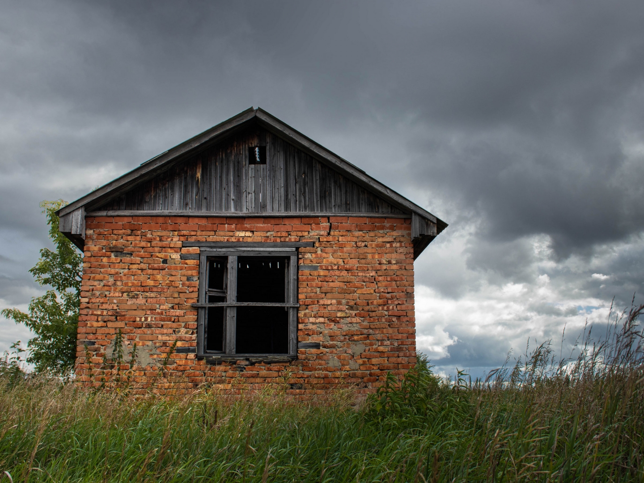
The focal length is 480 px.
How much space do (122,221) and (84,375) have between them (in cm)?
253

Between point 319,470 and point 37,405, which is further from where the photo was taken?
point 37,405

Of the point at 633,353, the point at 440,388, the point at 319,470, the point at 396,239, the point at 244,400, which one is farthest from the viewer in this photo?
the point at 396,239

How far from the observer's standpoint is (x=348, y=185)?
8.43 metres

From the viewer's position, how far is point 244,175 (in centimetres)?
849

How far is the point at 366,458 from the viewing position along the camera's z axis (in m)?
3.86

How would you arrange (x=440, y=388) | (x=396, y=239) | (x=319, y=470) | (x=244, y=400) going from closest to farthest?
(x=319, y=470)
(x=244, y=400)
(x=440, y=388)
(x=396, y=239)

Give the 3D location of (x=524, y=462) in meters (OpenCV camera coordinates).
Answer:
(1.40, 1.53, 3.30)

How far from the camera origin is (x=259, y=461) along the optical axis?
372 cm

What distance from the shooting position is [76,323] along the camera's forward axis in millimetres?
15093

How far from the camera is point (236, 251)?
26.6ft

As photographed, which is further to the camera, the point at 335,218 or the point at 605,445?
the point at 335,218

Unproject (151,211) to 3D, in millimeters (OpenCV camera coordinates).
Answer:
(-2868, -503, 8219)

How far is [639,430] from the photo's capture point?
4175 millimetres

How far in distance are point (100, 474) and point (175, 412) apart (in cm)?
178

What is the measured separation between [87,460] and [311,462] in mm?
1715

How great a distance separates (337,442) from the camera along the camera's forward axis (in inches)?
169

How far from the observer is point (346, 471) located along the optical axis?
12.0 feet

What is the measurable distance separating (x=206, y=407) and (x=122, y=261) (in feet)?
13.2

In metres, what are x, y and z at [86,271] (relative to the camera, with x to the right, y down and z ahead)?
(-3.85, 0.49, 8.01)

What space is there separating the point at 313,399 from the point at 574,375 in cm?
366

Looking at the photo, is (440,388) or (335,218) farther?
(335,218)

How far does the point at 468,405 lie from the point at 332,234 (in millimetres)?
3562
